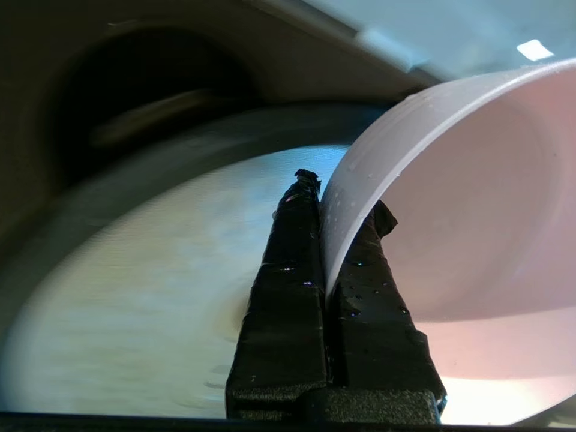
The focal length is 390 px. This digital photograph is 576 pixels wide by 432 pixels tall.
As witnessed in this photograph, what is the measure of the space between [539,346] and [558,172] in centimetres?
7.5

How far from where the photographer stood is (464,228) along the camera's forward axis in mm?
173

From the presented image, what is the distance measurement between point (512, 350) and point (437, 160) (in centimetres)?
9.1

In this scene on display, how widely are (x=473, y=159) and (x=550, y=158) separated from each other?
1.21 inches

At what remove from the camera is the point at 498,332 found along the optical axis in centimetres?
17.5

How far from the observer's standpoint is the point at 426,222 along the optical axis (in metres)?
0.17

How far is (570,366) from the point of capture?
0.522 feet

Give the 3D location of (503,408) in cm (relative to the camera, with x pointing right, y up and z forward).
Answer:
(8.9, -8.0, 16.0)

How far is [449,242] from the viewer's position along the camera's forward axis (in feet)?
0.57

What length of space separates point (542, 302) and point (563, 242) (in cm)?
2.8

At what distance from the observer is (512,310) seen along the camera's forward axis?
176mm

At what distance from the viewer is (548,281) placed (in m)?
0.17

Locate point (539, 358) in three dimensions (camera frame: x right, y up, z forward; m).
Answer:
(0.107, -0.061, 0.165)

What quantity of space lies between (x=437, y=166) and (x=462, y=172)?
12 millimetres

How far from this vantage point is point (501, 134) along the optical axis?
0.497 feet

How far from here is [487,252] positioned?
0.18 meters

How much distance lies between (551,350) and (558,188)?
6.9 centimetres

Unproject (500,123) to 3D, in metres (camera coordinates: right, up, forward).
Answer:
(0.081, 0.035, 0.148)
